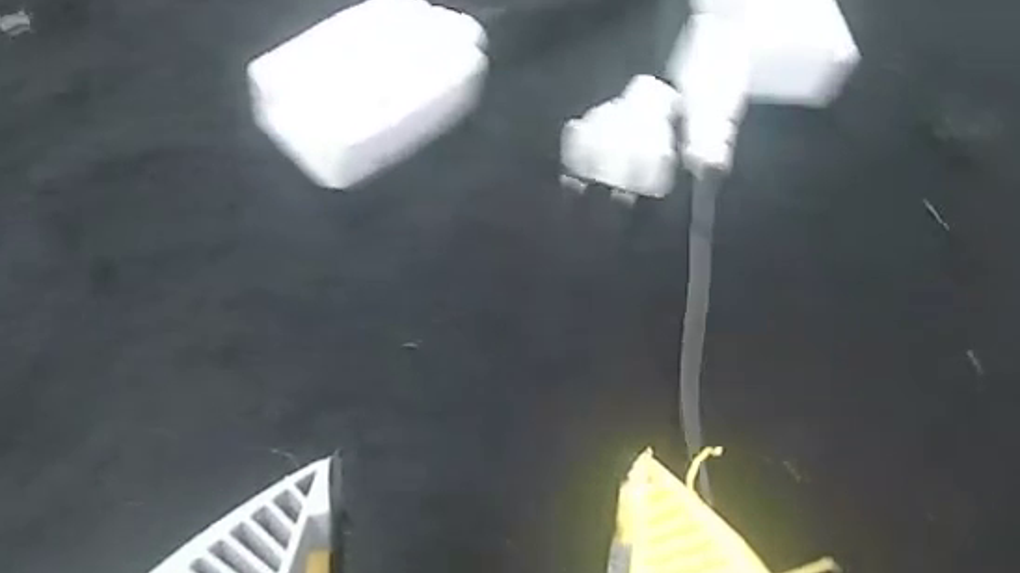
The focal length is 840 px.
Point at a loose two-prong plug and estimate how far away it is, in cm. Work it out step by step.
Pixel: (626, 136)
Edge pixels: (563, 132), (676, 141)
Apparent size = sqrt((676 - 563)**2 + (141 - 132)**2) = 113 px
Physical size ~ 3.0 cm
Depth = focal length * physical size / apparent size = 840 * 3.0 / 113 = 22.3 cm
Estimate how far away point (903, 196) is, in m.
0.246
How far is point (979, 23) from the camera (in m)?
0.288
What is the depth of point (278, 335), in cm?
19.0
